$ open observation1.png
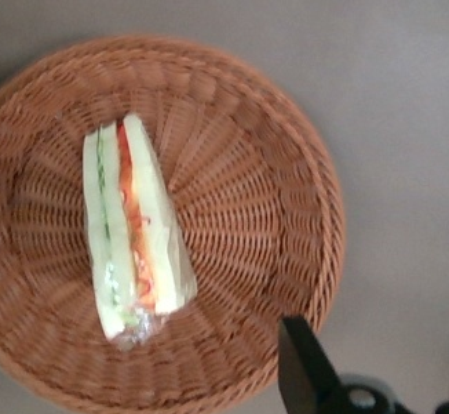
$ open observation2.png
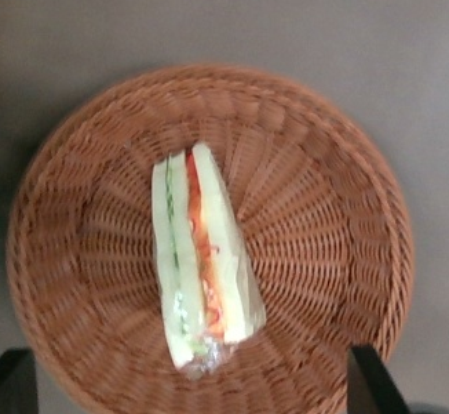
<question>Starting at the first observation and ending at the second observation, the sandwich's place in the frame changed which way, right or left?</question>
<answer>Right.</answer>
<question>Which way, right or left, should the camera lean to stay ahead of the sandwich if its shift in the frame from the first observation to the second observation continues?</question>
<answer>Right.</answer>
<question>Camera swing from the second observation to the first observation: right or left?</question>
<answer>Right.</answer>
